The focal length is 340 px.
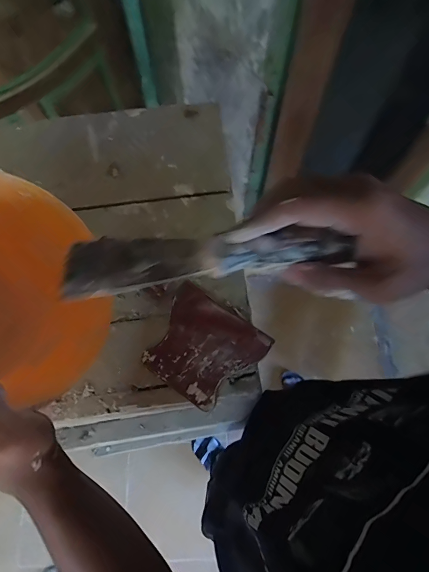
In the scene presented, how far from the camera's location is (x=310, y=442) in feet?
1.214

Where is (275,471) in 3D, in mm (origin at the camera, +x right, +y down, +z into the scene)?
(68, 206, 381)

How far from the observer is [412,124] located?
73.9 cm

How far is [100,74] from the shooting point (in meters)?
1.106

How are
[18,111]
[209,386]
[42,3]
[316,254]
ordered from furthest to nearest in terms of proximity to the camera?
[18,111], [42,3], [209,386], [316,254]

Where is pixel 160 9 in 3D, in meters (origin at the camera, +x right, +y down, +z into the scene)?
(-0.078, -0.401, 0.496)

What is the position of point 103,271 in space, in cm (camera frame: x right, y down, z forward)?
(-6.9, -0.9, 21.3)

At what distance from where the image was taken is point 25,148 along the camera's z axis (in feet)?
1.476

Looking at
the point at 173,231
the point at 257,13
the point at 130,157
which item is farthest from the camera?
the point at 257,13

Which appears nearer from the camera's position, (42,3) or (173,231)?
(173,231)

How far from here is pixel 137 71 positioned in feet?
3.491

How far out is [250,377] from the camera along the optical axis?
368 mm

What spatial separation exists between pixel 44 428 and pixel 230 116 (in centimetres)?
64.5

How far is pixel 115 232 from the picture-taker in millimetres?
411

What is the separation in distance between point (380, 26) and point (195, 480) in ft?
4.699

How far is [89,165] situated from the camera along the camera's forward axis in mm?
450

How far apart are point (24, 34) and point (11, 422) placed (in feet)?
3.402

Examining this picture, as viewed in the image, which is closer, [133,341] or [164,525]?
[133,341]

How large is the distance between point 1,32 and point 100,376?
0.932 meters

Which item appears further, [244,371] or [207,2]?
[207,2]

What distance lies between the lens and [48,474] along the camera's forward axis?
22.5 cm

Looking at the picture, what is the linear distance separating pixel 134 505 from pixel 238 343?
1.205m

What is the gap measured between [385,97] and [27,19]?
867 mm
